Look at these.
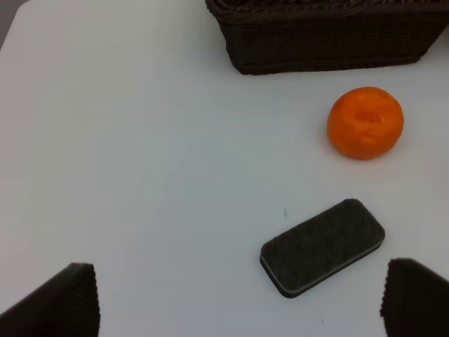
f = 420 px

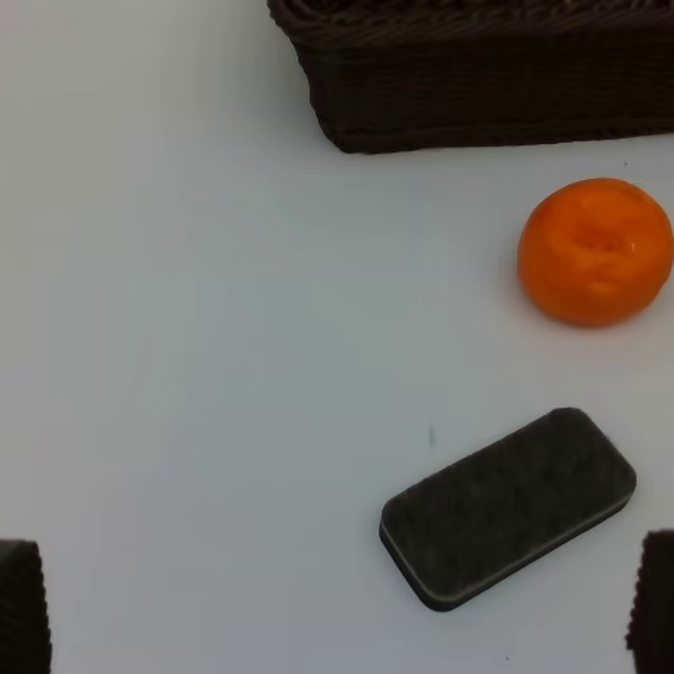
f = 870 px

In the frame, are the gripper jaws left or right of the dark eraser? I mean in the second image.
Left
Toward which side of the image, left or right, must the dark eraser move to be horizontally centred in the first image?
Left
